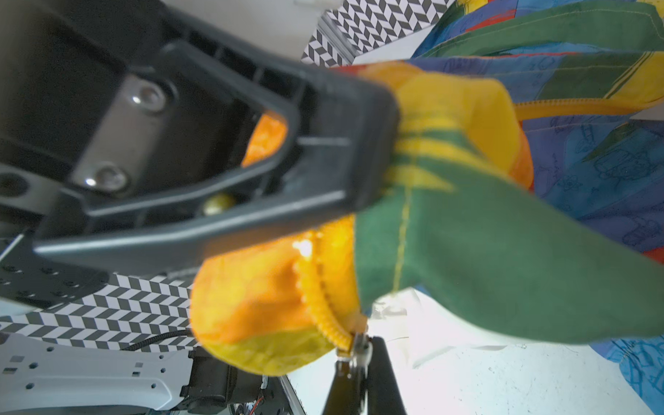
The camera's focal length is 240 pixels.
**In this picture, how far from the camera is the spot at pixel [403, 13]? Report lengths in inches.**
Roughly 22.8 inches from the viewpoint.

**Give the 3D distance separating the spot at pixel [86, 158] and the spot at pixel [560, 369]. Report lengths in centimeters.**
That's roughly 33.1 centimeters.

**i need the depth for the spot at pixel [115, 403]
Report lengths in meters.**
Estimated at 0.325 meters.

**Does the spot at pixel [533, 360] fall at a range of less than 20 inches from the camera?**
yes

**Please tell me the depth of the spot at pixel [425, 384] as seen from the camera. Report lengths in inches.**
The camera is 10.8 inches from the spot at pixel [425, 384].

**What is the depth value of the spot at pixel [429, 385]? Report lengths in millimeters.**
About 268 millimeters.

